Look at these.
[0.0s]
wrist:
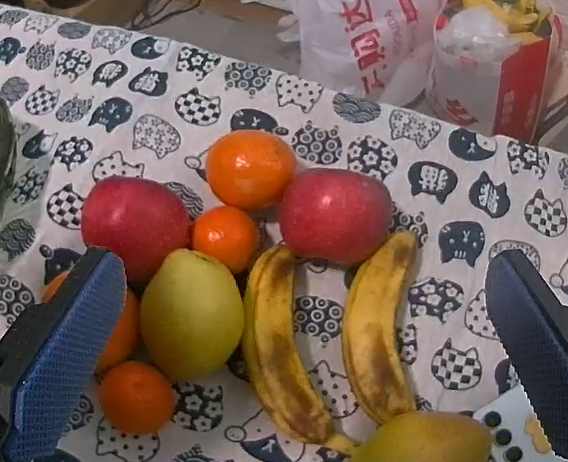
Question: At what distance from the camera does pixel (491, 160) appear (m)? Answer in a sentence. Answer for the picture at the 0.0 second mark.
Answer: I'd say 0.376 m.

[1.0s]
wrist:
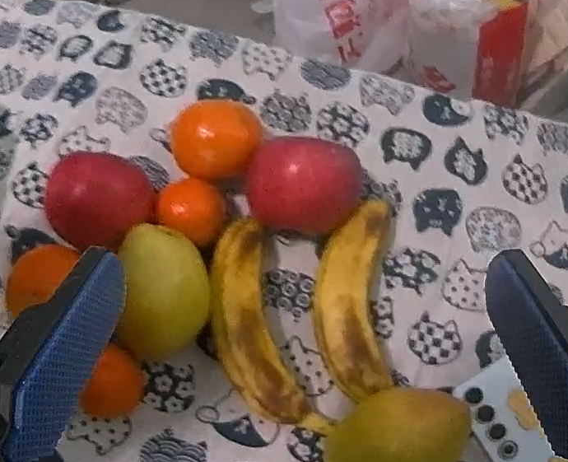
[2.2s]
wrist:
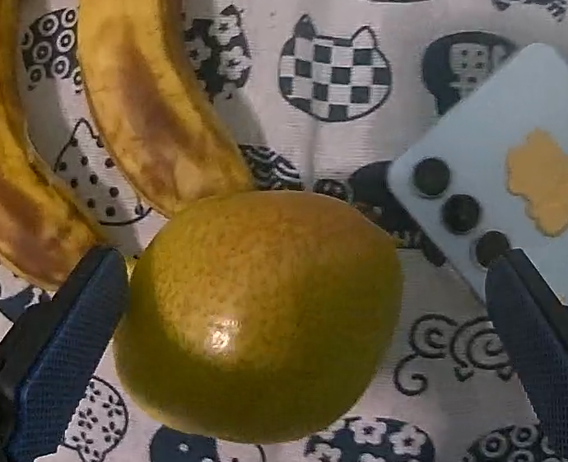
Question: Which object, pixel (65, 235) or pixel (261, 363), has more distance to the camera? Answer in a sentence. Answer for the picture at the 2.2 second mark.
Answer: That's pixel (65, 235).

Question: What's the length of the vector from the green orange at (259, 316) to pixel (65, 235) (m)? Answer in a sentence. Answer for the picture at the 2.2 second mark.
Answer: That's roughly 0.079 m.

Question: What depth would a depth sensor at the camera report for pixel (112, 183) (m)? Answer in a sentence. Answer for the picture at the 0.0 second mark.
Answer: It's 0.315 m away.

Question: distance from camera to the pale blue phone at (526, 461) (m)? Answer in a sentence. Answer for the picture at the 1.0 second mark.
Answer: I'd say 0.275 m.

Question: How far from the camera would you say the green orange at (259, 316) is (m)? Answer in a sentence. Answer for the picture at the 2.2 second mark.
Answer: That's 0.102 m.

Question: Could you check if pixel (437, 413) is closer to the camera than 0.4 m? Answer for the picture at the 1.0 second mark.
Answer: yes

